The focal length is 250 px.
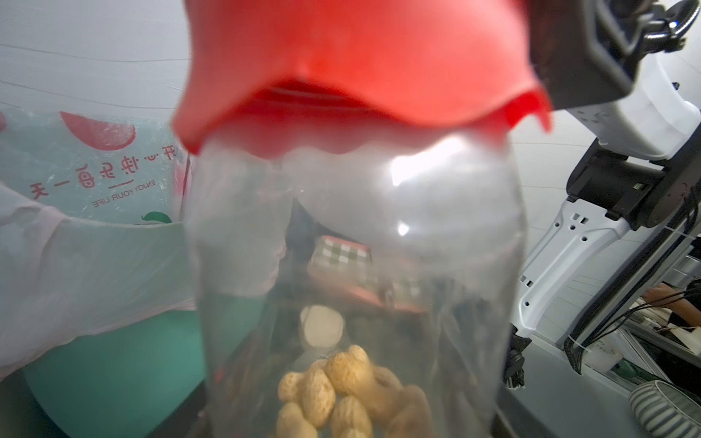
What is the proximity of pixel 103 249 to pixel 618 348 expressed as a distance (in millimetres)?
1072

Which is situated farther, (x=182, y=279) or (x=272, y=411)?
(x=182, y=279)

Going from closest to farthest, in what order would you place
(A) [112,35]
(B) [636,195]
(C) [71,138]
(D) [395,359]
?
(D) [395,359], (C) [71,138], (B) [636,195], (A) [112,35]

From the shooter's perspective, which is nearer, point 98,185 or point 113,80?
point 98,185

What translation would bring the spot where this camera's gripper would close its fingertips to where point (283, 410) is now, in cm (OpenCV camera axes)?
(-1.6, -0.3, -3.3)

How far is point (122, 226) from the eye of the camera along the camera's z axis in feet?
0.42

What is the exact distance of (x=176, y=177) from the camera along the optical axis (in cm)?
32.0

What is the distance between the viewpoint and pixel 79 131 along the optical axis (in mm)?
242

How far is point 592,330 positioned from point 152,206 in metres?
0.88

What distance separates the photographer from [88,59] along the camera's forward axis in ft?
1.41

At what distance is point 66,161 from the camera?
23.3 centimetres

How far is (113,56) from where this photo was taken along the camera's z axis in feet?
1.49

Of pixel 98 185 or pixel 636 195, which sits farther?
pixel 636 195

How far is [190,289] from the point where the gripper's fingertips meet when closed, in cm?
13.1

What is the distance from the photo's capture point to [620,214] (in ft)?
1.05

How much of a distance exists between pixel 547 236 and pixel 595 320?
36.3 cm

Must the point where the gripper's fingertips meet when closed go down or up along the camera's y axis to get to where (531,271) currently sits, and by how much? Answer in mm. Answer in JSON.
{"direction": "down", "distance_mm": 34}

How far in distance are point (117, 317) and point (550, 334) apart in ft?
2.71

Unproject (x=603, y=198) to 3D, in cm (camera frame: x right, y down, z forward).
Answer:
(35.7, -1.7, 33.9)

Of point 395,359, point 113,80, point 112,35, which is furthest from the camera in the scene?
point 113,80

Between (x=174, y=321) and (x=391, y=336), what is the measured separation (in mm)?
205

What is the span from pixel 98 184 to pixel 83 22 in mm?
356

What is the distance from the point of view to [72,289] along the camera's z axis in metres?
0.13

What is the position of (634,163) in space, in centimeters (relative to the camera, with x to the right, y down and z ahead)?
(37.7, -5.8, 32.0)

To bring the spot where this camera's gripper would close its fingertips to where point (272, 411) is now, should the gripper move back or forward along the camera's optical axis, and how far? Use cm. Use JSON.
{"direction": "back", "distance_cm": 3.4}

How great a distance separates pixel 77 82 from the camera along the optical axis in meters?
0.43

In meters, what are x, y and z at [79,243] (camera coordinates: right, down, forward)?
(-0.137, 0.015, 0.125)
